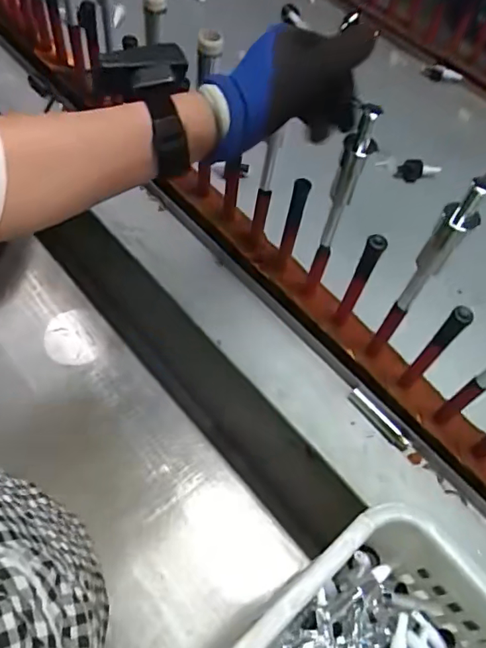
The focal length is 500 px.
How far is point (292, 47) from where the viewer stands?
39.8 cm

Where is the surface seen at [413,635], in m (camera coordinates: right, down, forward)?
(0.140, 0.256, 0.415)

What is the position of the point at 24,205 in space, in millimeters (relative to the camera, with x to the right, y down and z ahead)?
(-157, -85, 362)

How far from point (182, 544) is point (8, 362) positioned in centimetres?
36.7

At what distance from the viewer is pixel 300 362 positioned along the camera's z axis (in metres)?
0.583

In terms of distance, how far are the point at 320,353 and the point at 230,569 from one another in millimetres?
292

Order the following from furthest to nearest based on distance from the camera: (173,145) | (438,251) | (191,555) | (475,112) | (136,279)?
(475,112) > (136,279) > (191,555) > (438,251) > (173,145)

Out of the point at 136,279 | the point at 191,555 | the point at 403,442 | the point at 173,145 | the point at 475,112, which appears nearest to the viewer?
the point at 173,145

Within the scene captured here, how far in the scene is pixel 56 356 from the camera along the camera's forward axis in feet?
2.488

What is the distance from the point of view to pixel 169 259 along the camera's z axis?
66.2 cm

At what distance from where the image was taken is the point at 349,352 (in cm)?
58.3

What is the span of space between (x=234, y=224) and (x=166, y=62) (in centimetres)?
28.6

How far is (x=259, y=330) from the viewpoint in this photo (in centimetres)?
60.9

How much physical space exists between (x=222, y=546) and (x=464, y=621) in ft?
1.005

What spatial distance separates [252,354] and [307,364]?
0.213 feet

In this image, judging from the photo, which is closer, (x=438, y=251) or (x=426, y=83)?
(x=438, y=251)

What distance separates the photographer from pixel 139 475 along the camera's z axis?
26.62 inches

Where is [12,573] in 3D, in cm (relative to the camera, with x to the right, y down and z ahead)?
(-13.3, 14.3, 29.0)

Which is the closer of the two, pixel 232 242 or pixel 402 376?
pixel 402 376

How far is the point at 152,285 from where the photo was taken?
2.213ft

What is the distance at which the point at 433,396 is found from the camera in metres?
0.560

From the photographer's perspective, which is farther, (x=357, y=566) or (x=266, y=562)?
(x=266, y=562)

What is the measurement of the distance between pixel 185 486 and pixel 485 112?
34.82 inches
